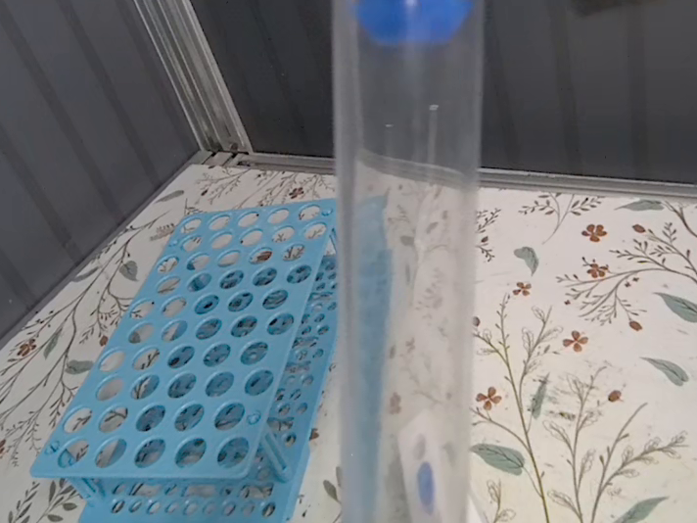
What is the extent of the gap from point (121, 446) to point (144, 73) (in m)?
0.429

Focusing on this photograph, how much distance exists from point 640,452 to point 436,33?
0.319 m

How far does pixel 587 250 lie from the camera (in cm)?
43.5

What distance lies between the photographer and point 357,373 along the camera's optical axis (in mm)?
69

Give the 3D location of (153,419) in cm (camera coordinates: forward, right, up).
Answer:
(37.6, -10.4, -7.9)

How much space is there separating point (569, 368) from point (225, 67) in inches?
19.35

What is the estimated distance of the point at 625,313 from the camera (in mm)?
389

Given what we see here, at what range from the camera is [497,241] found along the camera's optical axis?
0.469 meters

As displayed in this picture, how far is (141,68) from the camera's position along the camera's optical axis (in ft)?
2.241

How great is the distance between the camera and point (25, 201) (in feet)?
1.986

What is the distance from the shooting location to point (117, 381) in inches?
15.94

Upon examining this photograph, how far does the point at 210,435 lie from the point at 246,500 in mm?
45

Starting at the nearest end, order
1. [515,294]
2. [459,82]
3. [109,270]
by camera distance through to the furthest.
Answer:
[459,82] < [515,294] < [109,270]

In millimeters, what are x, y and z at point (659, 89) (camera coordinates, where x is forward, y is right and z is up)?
(483, 240, 124)

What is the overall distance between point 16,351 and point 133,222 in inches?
5.88

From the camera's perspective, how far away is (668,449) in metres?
0.323

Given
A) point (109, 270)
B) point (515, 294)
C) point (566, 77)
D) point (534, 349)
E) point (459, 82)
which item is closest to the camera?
point (459, 82)

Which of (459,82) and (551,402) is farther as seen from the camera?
(551,402)

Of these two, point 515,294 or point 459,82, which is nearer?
point 459,82

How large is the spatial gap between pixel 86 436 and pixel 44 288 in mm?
301

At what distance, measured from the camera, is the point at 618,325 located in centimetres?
38.4

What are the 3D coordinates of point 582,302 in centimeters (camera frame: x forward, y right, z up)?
(40.5, 14.8, -2.3)

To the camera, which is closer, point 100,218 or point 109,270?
point 109,270
